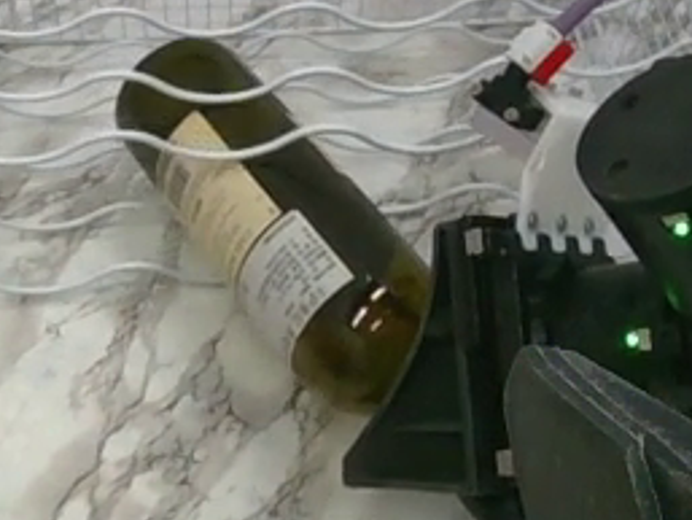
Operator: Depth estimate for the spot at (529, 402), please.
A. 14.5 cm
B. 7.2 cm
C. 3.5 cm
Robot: A. 14.5 cm
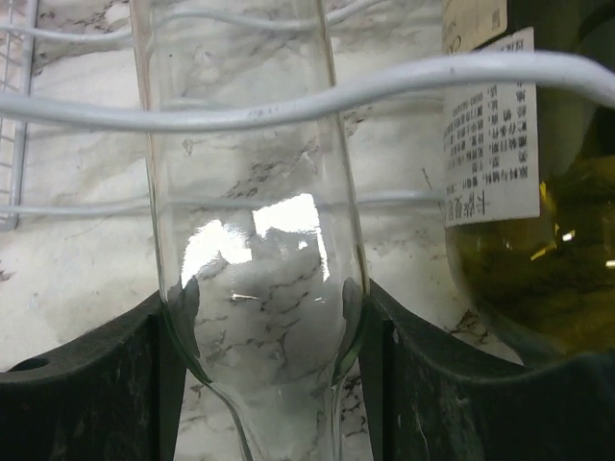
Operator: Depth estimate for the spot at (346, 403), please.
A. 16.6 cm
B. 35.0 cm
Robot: A. 16.6 cm
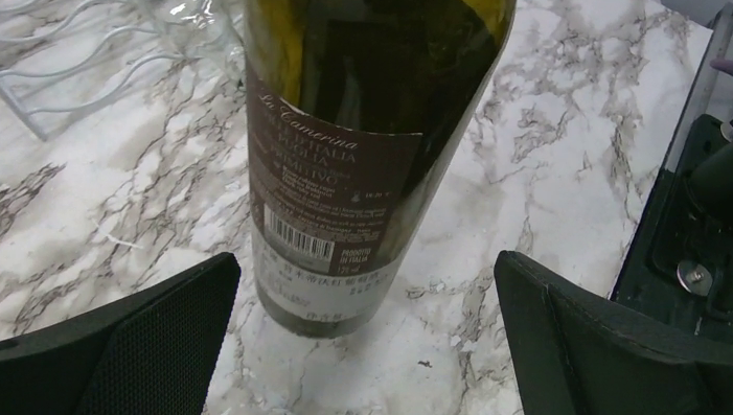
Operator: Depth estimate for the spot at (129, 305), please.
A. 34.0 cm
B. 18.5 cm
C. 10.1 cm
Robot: C. 10.1 cm
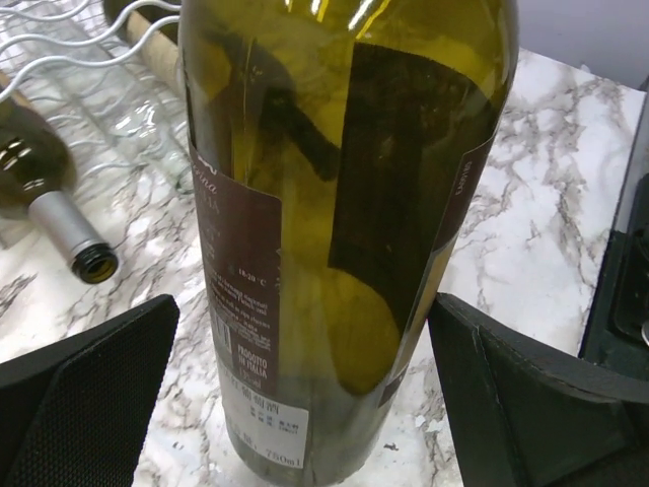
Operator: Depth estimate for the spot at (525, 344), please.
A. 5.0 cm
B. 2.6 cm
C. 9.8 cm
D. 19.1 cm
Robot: C. 9.8 cm
